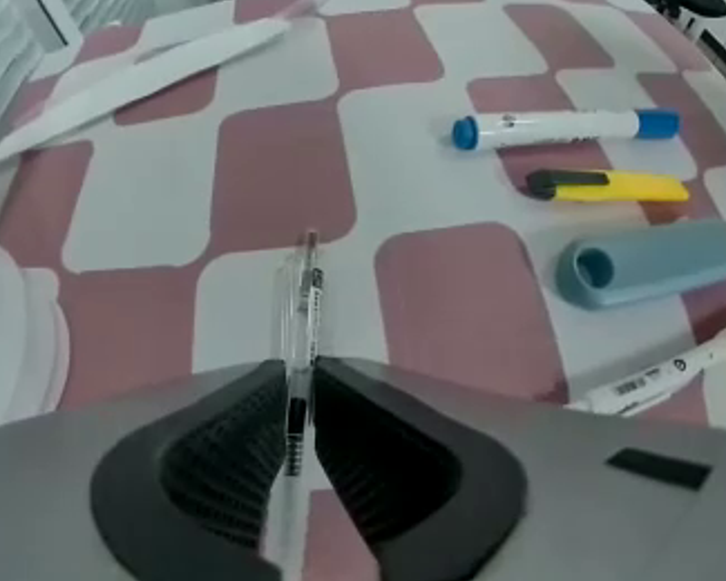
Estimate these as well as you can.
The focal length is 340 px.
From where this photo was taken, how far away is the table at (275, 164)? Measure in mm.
~145 mm
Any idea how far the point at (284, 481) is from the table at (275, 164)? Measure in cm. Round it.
~13 cm
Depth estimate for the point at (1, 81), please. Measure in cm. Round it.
~15 cm
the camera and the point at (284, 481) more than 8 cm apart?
yes
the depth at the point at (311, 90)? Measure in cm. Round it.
~16 cm
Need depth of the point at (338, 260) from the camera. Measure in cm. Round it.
~13 cm
